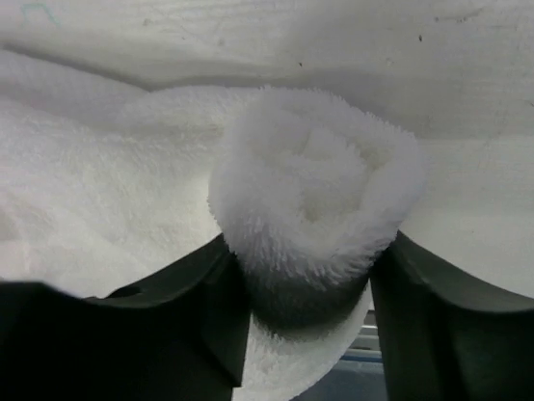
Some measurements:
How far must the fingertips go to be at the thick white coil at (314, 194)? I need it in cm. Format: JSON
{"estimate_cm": 3.0}
